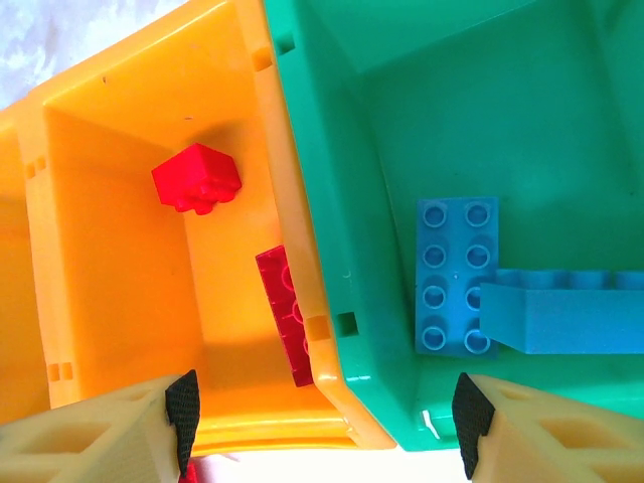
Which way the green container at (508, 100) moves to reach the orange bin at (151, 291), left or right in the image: left.
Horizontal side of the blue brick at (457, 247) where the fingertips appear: left
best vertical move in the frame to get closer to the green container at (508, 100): up
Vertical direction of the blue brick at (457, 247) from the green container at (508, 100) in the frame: down
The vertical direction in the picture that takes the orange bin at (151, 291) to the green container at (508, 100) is up.
